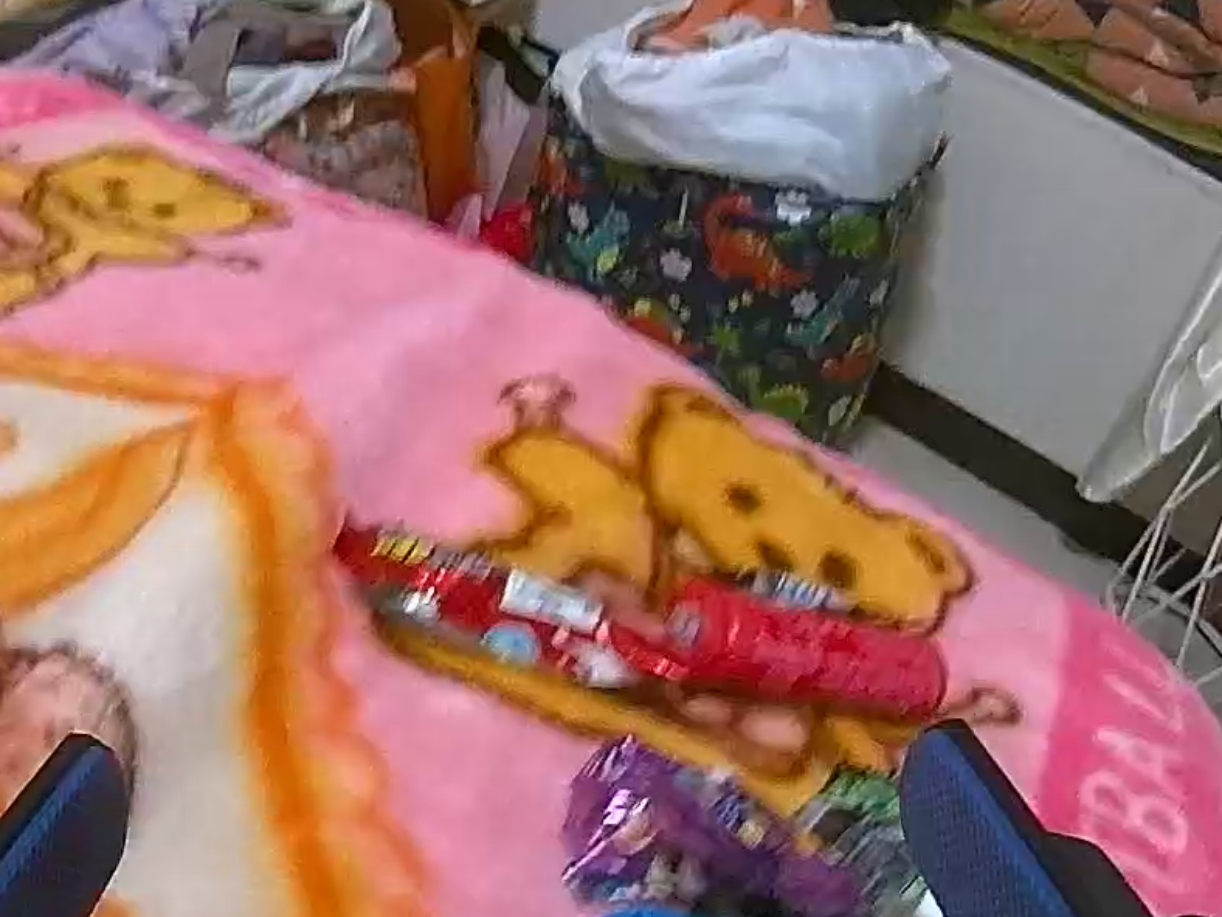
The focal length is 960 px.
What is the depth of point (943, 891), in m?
0.093
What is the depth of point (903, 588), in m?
0.338
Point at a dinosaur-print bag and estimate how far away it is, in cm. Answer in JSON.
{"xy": [774, 286], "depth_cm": 108.9}
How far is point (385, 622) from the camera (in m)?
0.264
